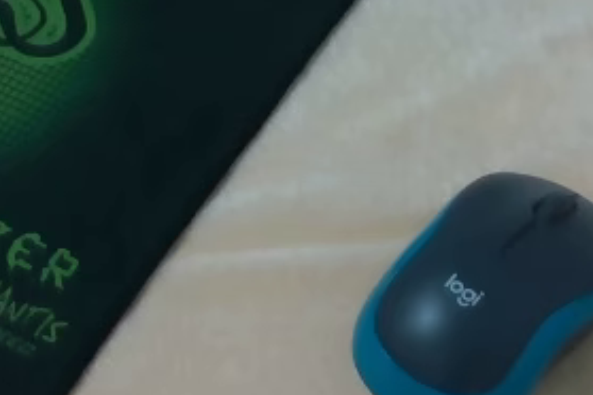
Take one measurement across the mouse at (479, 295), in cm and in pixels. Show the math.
Physical size: about 5.2 cm
Edges: (418, 238), (552, 362)
Size in pixels = sqrt((552 - 418)^2 + (362 - 238)^2) = 183 px
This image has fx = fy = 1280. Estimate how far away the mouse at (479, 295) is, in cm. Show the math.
Depth = focal length * physical size / size in pixels = 1280 * 5.2 / 183 = 36.4 cm
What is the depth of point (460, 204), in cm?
40.0
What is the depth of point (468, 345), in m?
0.36
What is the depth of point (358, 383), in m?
0.40
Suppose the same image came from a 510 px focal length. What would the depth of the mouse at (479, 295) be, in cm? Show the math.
Depth = focal length * physical size / size in pixels = 510 * 5.2 / 183 = 14.5 cm
